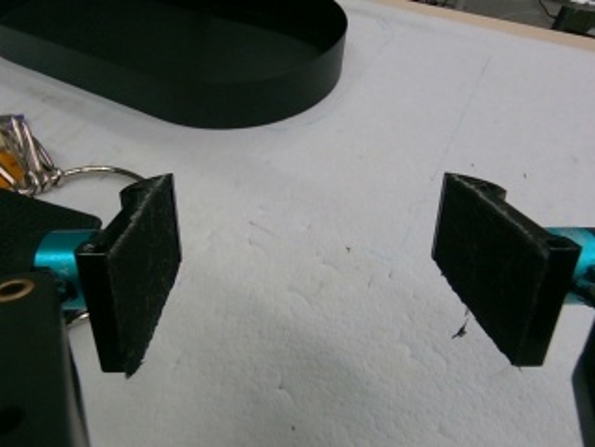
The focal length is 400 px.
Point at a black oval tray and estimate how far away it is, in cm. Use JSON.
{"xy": [224, 64], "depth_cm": 27.9}
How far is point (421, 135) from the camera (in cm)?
22.6
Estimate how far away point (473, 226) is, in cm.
9.2
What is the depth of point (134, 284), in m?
0.082
